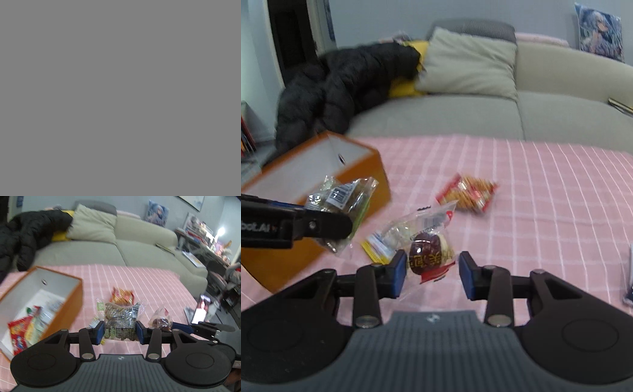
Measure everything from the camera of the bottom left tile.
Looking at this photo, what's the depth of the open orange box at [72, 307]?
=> The camera sees the open orange box at [72, 307] at a depth of 0.297m.
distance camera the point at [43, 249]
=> In this image, the depth of the point at [43, 249] is roughly 0.633m.
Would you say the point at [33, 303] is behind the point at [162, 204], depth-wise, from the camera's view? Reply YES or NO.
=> NO
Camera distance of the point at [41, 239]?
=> The z-distance from the camera to the point at [41, 239] is 0.590m.
